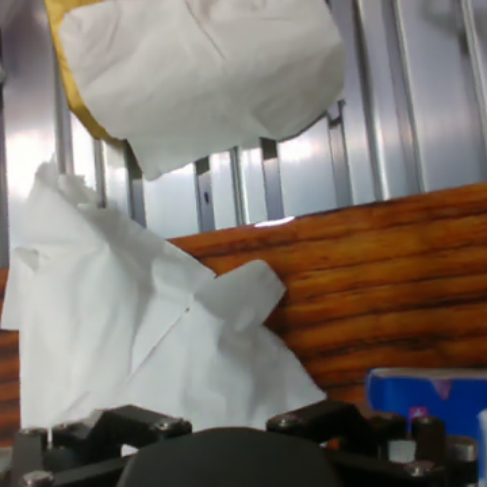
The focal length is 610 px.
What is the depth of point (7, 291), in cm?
34.3
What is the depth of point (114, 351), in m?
0.320
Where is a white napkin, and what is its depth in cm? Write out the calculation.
Pixel: (206, 75)
Opposite edges: (85, 102), (334, 26)
Size in the image = sqrt((334 - 85)^2 + (102 - 26)^2) = 260 px
Actual size ≈ 12.8 cm
Distance from the camera = focal length * actual size / size in the image = 610 * 12.8 / 260 = 30.0 cm
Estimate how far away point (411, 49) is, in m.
0.353
